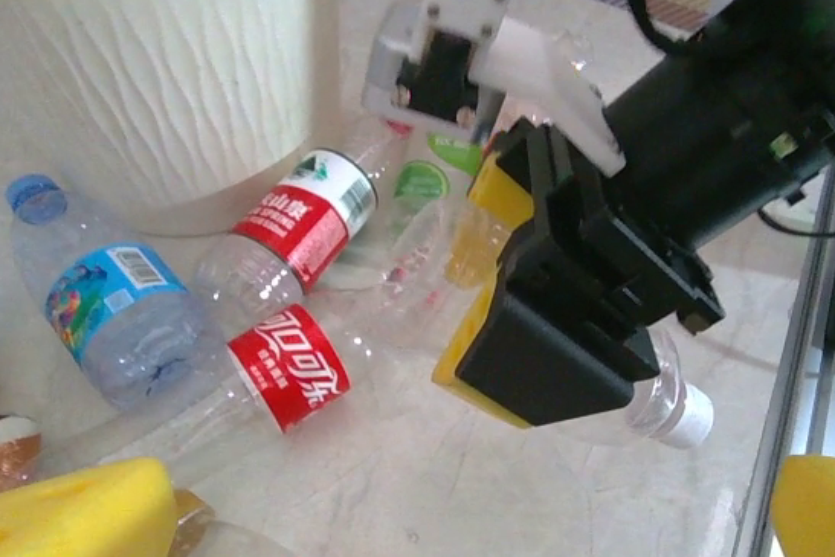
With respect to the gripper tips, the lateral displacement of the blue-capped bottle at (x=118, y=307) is 0.19 meters left.
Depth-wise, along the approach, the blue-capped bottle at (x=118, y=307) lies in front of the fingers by 0.21 meters.
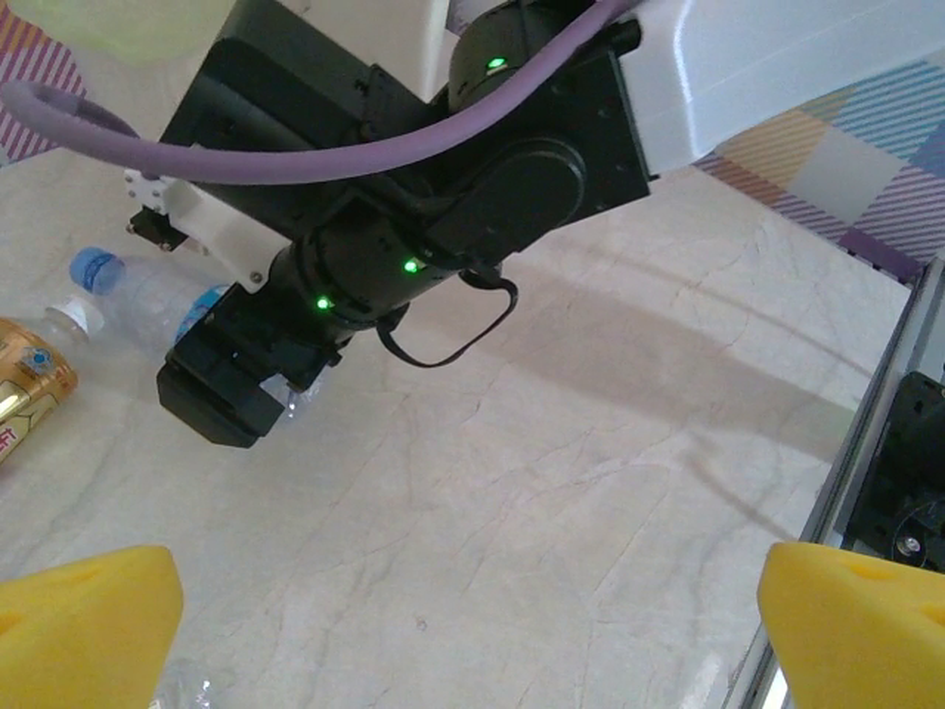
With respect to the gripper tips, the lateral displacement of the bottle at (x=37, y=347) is 0.26 meters left.
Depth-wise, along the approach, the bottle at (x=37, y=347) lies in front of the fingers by 0.25 meters.
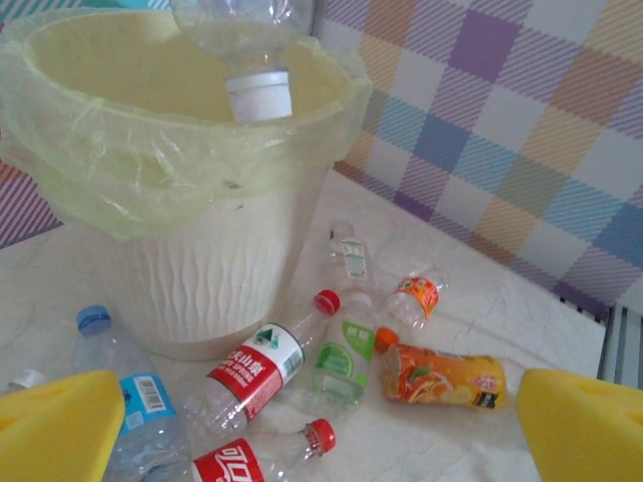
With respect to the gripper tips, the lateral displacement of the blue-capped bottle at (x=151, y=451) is 0.13 meters left.
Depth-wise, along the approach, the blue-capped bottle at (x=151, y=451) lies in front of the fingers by 0.14 meters.
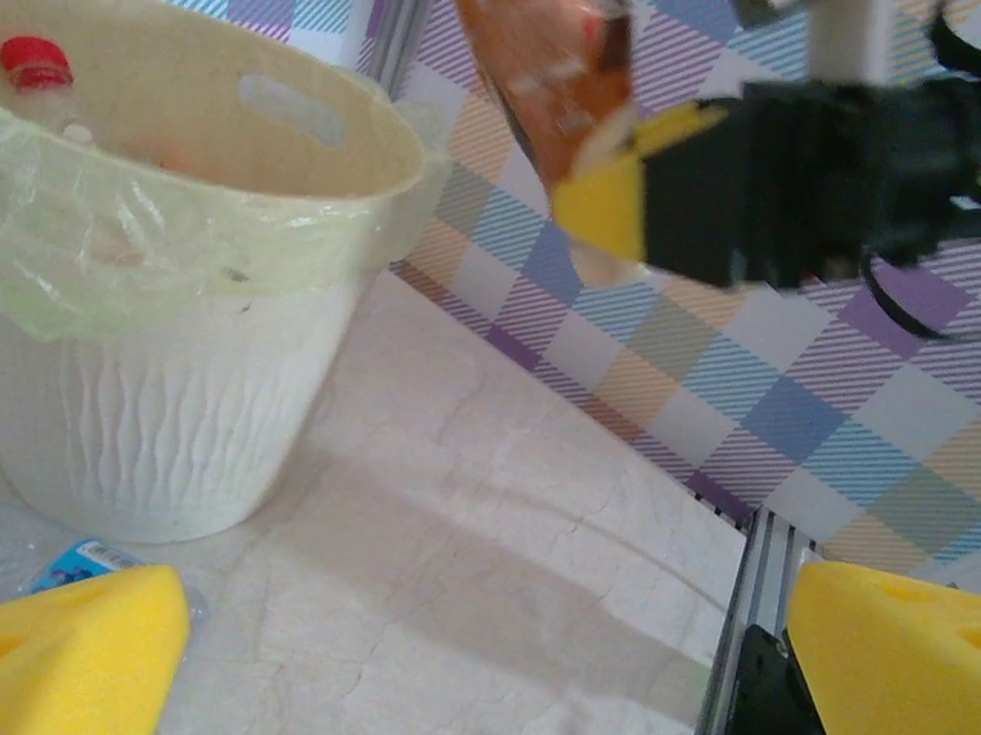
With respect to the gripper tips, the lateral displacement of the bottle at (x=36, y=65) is 0.26 meters left.
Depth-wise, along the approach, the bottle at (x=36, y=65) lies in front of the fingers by 0.33 meters.
